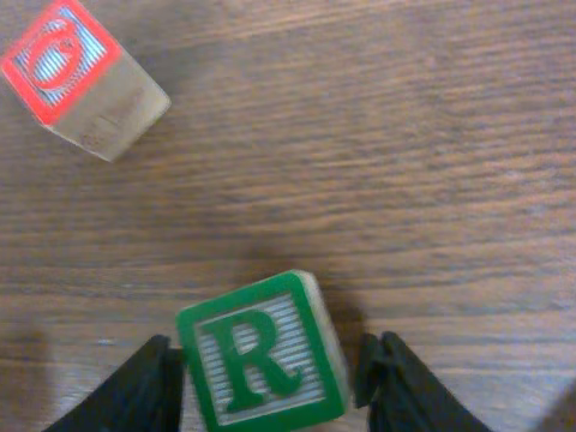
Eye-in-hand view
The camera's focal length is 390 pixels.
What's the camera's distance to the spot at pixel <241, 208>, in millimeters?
The camera is 123 mm from the spot at pixel <241, 208>.
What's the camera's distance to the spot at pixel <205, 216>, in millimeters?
The camera is 124 mm from the spot at pixel <205, 216>.
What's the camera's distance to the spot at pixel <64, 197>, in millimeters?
The camera is 132 mm from the spot at pixel <64, 197>.
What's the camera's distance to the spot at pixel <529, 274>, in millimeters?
The camera is 109 mm from the spot at pixel <529, 274>.
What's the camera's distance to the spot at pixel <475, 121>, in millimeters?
The camera is 119 mm from the spot at pixel <475, 121>.
